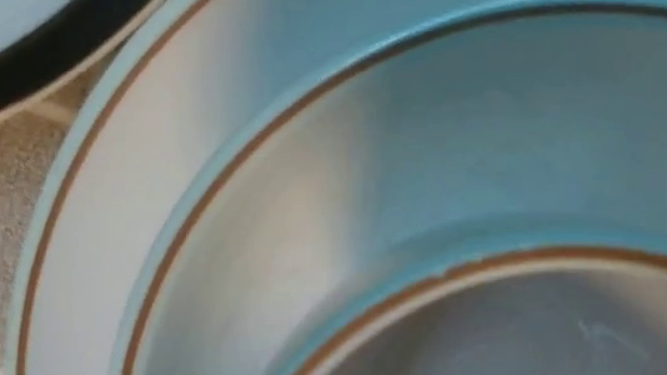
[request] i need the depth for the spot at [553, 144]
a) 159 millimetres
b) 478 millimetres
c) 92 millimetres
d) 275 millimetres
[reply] a
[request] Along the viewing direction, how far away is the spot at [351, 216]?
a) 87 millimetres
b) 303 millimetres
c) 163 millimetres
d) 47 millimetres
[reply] c
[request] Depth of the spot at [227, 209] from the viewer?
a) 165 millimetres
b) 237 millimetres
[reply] a
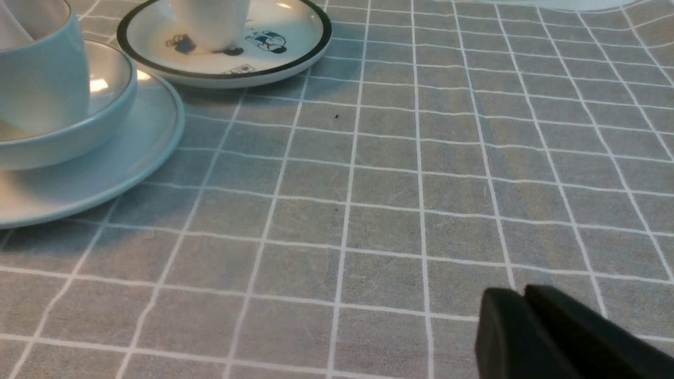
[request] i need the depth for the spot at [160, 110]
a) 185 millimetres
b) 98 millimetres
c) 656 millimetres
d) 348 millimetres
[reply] d
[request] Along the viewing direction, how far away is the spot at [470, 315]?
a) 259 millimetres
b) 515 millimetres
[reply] a
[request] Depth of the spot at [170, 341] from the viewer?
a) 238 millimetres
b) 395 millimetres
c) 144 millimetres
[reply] a
